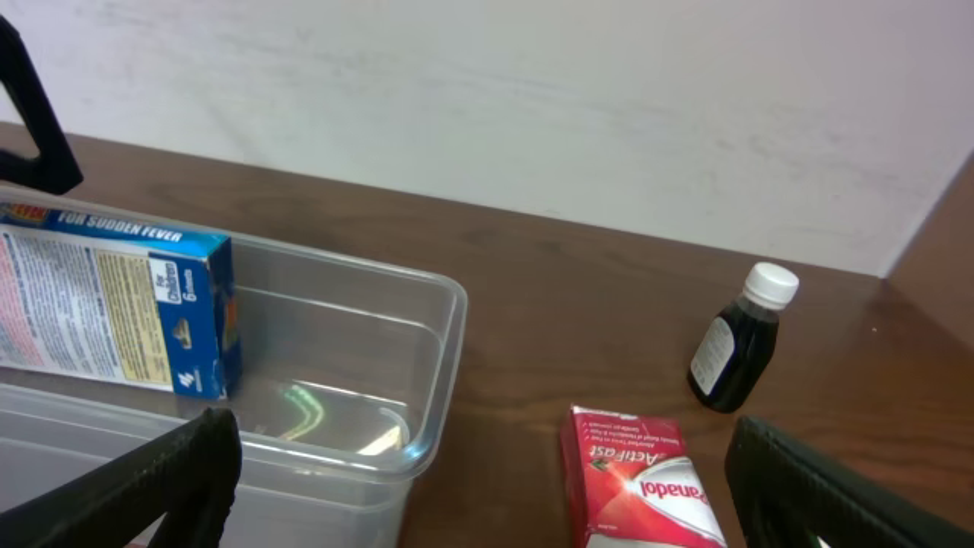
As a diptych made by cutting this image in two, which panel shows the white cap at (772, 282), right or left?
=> right
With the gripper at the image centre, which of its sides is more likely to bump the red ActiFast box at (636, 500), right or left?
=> right
